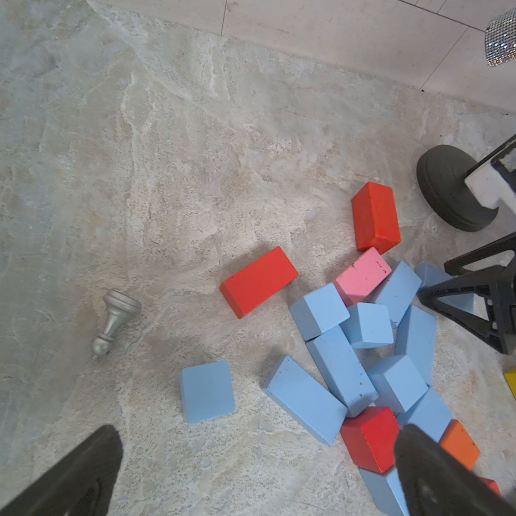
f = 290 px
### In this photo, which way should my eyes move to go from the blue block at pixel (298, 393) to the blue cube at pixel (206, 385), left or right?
Left.

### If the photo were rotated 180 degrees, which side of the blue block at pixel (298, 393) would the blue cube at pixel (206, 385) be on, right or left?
Right.

